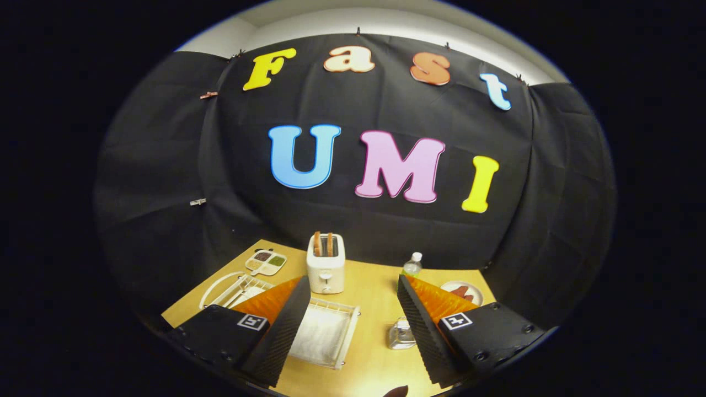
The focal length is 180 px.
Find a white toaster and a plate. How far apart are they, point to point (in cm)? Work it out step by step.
White toaster: pixel (325, 266), depth ~ 50.1 cm
Plate: pixel (475, 295), depth ~ 51.1 cm
Gap in the image plane ~ 59.1 cm
Depth gap = 51.1 - 50.1 = 1.0 cm
Straight-line distance = sqrt(gap in the image plane**2 + depth gap**2) = sqrt(59.1**2 + 1.0**2) = 59.1 cm
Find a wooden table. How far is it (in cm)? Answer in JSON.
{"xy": [375, 292], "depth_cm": 57.4}
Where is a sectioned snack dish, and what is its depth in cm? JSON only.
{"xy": [266, 262], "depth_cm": 63.6}
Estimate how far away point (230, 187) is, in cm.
79.7
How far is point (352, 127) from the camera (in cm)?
66.9
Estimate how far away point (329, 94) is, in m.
0.63
